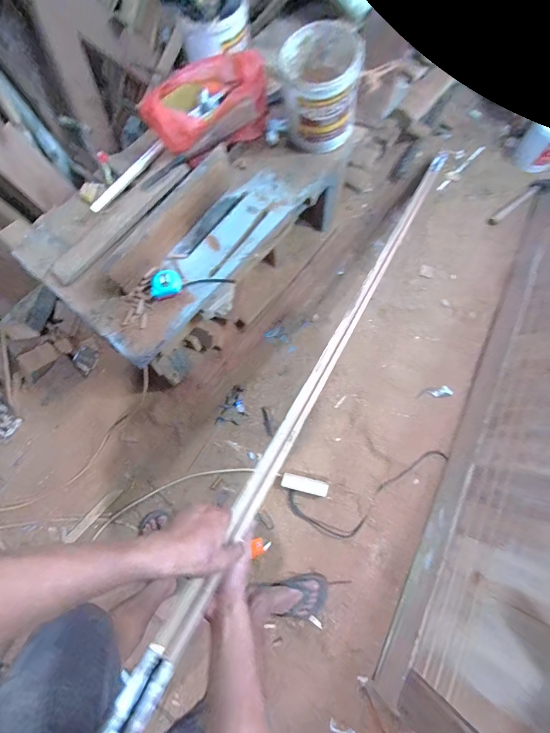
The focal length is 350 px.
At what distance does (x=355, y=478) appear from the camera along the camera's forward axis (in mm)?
1245

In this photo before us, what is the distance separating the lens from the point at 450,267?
5.000 feet

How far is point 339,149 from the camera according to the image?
972 millimetres

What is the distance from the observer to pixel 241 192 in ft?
3.126

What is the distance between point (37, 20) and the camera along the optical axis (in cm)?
103.2

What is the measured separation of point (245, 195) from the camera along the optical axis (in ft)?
3.108

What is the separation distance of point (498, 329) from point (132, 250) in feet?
4.422

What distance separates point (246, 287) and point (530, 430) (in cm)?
101.8

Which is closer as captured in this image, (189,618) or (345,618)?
(189,618)

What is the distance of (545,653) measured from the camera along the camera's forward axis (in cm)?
78.1

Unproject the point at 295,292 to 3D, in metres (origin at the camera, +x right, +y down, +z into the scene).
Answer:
(0.085, -0.301, 1.422)

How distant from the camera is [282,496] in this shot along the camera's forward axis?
1.220 meters

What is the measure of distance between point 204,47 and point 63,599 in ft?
4.003

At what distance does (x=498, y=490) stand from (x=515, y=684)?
0.458m

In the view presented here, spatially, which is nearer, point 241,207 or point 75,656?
point 75,656

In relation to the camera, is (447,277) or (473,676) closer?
(473,676)

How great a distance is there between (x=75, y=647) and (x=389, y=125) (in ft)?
5.780

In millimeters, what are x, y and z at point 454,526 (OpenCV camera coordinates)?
(571, 510, 1109)

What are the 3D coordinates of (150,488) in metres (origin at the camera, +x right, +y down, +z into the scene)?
(-0.452, 0.442, 1.263)

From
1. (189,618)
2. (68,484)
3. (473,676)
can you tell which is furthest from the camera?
(68,484)

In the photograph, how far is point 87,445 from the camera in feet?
4.171

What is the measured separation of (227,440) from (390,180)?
1.418 m

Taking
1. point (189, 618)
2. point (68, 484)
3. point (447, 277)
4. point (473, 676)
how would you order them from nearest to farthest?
point (189, 618) → point (473, 676) → point (68, 484) → point (447, 277)
